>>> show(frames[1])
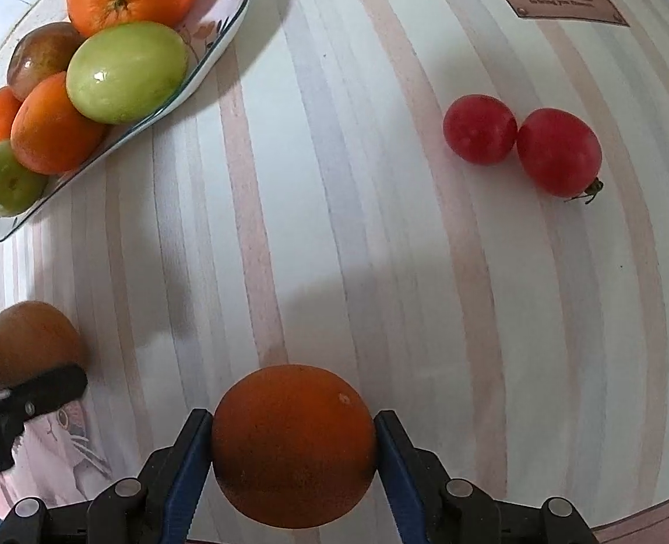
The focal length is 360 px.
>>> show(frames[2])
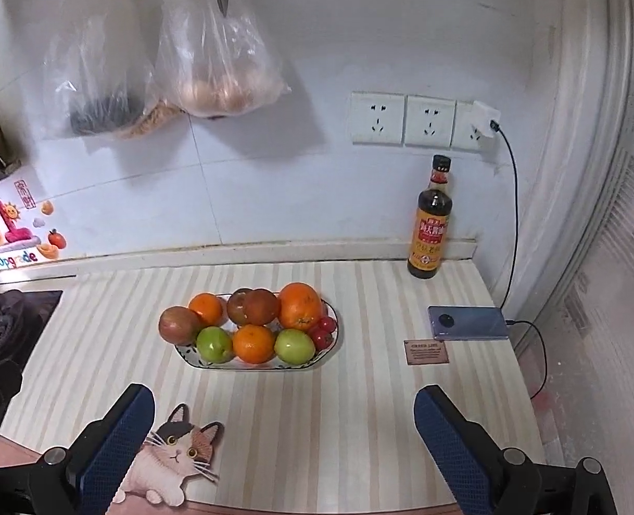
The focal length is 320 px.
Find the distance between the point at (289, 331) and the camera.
46.7 centimetres.

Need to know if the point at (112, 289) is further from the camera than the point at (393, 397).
Yes.

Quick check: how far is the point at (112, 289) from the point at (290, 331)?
45.6 centimetres.

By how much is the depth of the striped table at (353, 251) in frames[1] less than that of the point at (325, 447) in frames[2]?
24.7 centimetres.

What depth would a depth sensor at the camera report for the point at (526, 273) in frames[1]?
11.8 centimetres.

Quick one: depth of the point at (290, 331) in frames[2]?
46.7 centimetres.

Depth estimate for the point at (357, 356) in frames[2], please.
49.6 centimetres.

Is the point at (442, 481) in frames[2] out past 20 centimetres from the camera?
Yes.

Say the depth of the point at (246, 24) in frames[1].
15.9 centimetres.

